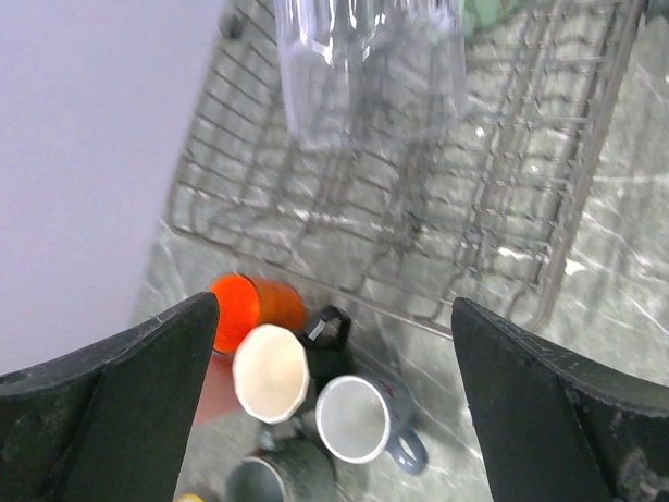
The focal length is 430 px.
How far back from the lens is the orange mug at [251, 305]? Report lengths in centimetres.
roughly 45.1 cm
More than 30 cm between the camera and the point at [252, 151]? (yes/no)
yes
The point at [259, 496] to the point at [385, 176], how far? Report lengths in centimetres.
roughly 36.9 cm
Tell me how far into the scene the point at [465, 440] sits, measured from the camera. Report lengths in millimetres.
roughly 388 mm
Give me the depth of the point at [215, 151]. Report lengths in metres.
roughly 0.647 m
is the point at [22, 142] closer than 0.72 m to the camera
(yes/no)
yes
